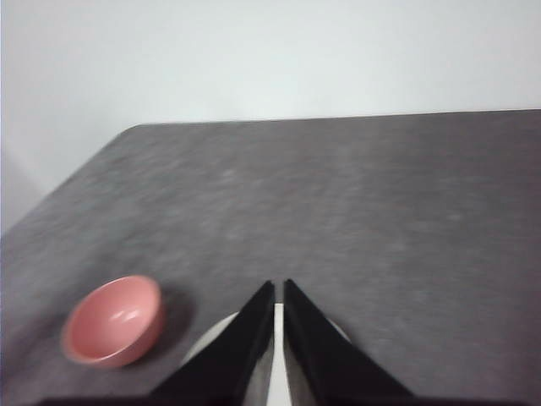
depth of the point at (471, 104): 697 millimetres
the point at (108, 337) depth (from camera): 509 millimetres
the point at (235, 205) camera distance: 668 millimetres
the point at (214, 90) distance from the point at (172, 350): 598 millimetres
camera proximity the point at (338, 217) vs the point at (172, 350): the point at (172, 350)
the point at (123, 331) z distance from camera: 517 millimetres
the point at (108, 337)–the point at (471, 104) distance: 704 millimetres
the point at (214, 90) camera distance: 882 millimetres
